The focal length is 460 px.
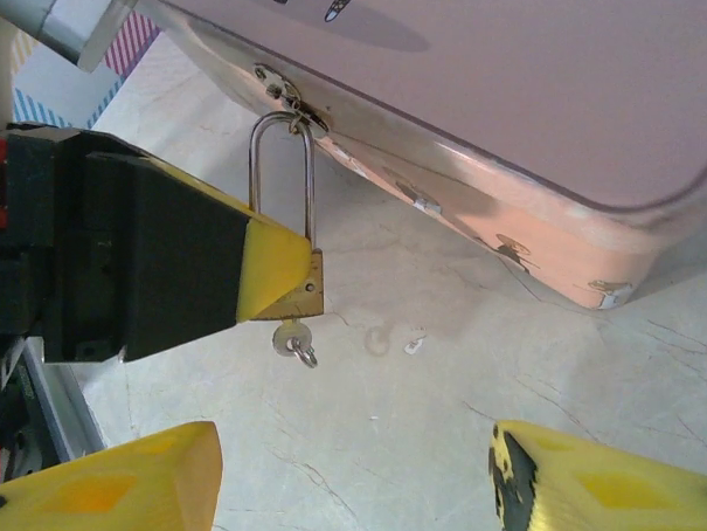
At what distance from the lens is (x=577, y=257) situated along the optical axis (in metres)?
0.121

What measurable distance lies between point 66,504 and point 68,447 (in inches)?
11.62

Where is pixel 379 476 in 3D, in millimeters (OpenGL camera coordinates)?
(10, -85, -183)

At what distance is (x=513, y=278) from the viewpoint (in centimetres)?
18.8

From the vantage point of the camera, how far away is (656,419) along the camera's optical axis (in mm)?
144

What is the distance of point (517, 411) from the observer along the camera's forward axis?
0.166 m

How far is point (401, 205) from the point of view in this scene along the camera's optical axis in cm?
23.5

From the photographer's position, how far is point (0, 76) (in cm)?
11.1

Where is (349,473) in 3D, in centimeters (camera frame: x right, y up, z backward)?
(-0.1, -8.7, -19.0)

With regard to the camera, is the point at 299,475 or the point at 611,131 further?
the point at 299,475

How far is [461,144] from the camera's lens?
0.110m

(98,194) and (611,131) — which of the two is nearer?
(611,131)

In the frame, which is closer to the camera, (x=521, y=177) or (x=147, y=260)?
(x=521, y=177)

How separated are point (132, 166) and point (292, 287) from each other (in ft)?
0.218

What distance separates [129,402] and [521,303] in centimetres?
24.5

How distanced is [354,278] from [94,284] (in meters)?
0.127

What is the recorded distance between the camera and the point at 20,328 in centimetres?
10.2

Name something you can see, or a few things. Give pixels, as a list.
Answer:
- pink tin box (504,83)
